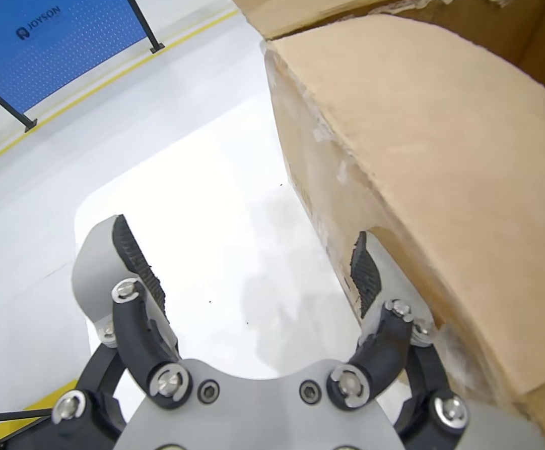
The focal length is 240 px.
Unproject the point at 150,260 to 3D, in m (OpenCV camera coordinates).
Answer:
(-0.150, 0.044, 0.287)

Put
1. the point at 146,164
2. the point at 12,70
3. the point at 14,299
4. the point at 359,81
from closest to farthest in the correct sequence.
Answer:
the point at 359,81 < the point at 146,164 < the point at 14,299 < the point at 12,70

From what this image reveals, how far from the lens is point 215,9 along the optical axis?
2222 mm

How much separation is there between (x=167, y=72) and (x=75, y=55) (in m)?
0.875

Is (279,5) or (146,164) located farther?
(146,164)

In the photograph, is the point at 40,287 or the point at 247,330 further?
the point at 40,287

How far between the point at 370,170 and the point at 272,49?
0.409 ft

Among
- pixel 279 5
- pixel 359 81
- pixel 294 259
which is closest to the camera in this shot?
pixel 359 81

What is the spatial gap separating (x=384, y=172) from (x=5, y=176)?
108.30 inches

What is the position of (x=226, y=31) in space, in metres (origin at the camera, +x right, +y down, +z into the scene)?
(-0.404, -1.727, 2.067)

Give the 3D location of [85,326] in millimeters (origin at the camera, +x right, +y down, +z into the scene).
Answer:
(-836, 456, 1003)

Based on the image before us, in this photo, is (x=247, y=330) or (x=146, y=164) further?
(x=146, y=164)

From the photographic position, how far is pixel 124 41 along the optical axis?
2.023 metres

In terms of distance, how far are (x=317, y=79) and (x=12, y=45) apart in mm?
2872

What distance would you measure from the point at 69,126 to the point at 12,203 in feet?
2.478

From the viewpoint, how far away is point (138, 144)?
1538 mm

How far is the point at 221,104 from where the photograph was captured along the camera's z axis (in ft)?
5.111

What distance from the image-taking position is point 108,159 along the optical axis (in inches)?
60.23

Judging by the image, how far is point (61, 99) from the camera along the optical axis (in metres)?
2.051

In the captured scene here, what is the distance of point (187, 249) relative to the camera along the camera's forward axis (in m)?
0.286

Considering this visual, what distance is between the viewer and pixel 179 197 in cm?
32.7

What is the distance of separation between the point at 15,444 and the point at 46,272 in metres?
0.774

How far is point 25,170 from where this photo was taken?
1.684 meters
